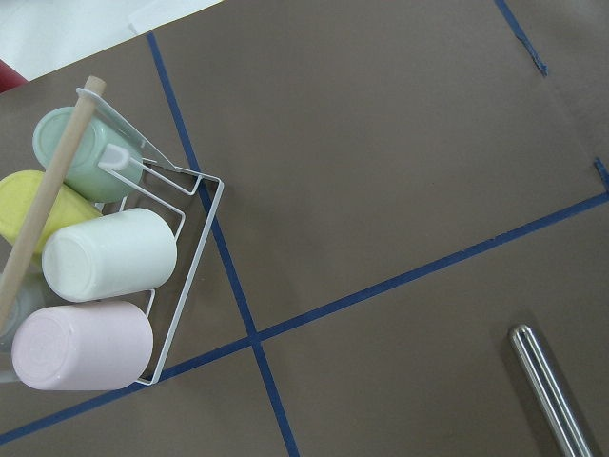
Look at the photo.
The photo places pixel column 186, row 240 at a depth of 0.488m.
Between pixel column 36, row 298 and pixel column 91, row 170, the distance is 0.109m.
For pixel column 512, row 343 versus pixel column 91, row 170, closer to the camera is pixel column 91, row 170.
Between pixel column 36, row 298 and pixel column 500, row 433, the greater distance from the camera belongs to pixel column 500, row 433.
